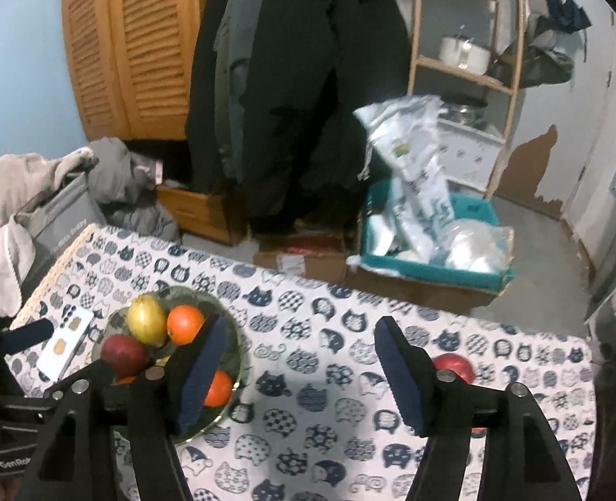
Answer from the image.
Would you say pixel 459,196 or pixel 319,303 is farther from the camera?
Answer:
pixel 459,196
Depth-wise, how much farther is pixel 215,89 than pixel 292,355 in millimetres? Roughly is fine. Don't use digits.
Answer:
one hundred sixty-eight millimetres
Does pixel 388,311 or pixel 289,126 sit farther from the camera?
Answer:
pixel 289,126
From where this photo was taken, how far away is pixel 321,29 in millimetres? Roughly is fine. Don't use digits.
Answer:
four hundred eight millimetres
